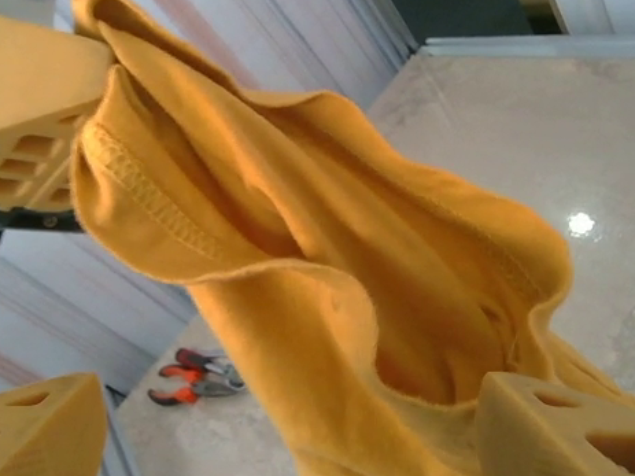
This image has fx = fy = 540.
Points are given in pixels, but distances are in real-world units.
* **direct distance pixel (479,236)–pixel (150,445):** 64 cm.
* **direct distance pixel (575,434)–pixel (512,344):** 7 cm.
* **direct distance pixel (73,325)–pixel (510,229):** 74 cm.
* **pixel (510,229) z-depth:** 14 cm.
* **depth offset pixel (521,114) relative to pixel (575,434):** 57 cm.
* **pixel (73,325) range from camera:** 76 cm.
* **pixel (512,344) depth (from camera):** 14 cm.
